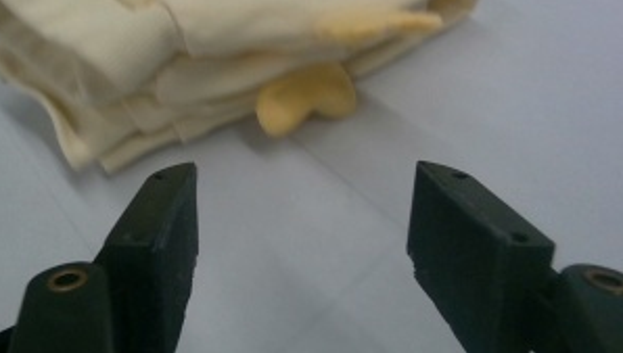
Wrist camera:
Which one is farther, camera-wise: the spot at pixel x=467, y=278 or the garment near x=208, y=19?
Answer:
The garment near x=208, y=19 is the farther one.
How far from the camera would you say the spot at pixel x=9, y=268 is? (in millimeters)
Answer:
165 mm from the camera.
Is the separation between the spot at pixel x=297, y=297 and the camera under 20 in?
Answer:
Yep
